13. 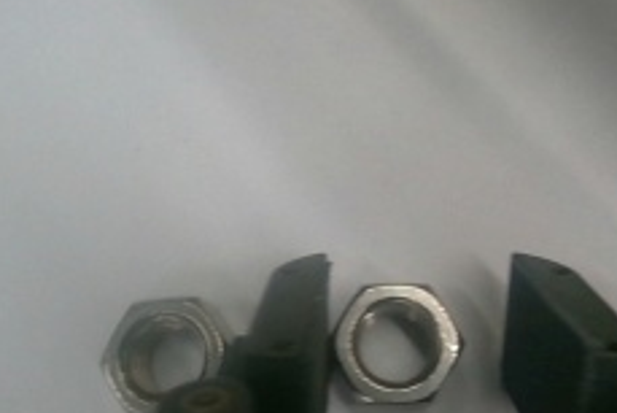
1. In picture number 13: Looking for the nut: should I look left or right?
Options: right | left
right
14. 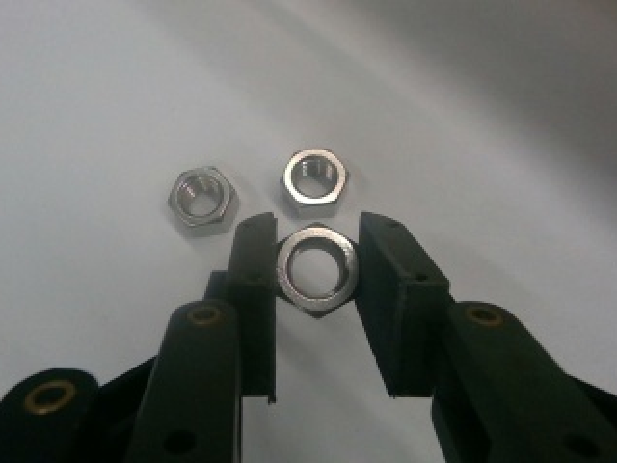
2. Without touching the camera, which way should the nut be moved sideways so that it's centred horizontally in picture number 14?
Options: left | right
right
